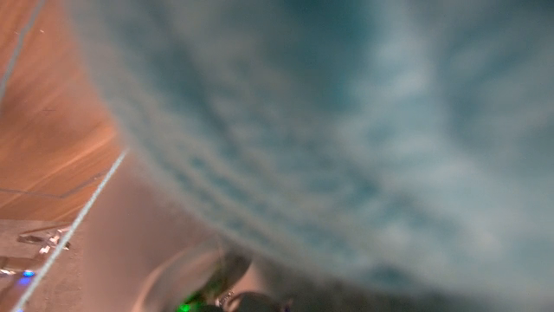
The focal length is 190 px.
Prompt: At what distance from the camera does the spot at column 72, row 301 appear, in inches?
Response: 28.3

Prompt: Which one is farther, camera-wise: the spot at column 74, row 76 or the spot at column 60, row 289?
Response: spot at column 60, row 289

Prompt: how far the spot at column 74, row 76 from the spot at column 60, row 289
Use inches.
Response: 32.1

